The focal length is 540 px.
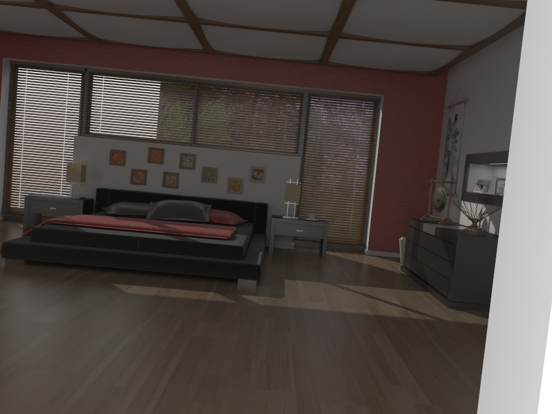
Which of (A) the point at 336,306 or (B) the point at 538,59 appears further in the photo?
(A) the point at 336,306

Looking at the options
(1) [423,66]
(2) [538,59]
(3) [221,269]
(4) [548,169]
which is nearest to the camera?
(4) [548,169]

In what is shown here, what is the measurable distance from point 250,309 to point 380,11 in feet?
8.47

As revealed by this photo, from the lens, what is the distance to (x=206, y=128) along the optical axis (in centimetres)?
725

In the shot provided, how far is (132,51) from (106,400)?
18.5 ft

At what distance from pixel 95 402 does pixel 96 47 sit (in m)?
5.79

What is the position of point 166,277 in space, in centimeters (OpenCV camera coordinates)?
(-94, 60, 468)

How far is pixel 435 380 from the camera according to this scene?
2.78 meters

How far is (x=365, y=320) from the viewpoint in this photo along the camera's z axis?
3843mm

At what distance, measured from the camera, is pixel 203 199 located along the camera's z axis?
685 centimetres

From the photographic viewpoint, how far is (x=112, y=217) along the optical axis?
227 inches

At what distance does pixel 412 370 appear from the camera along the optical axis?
2902mm

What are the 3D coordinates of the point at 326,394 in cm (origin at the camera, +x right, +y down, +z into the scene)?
(23, 86, 249)

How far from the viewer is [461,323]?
4.00 meters

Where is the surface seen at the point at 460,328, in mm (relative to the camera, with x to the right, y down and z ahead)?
(1315, 866, 3855)

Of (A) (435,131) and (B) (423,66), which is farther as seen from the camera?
(A) (435,131)

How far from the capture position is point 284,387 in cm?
252

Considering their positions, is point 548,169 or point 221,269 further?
point 221,269

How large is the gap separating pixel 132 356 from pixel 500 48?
4573 mm

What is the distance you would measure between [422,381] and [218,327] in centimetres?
126

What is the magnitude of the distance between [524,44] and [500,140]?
4601 mm

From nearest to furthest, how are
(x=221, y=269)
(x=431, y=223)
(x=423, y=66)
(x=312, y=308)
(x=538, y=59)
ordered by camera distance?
(x=538, y=59), (x=312, y=308), (x=221, y=269), (x=431, y=223), (x=423, y=66)

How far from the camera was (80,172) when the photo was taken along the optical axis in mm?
6720
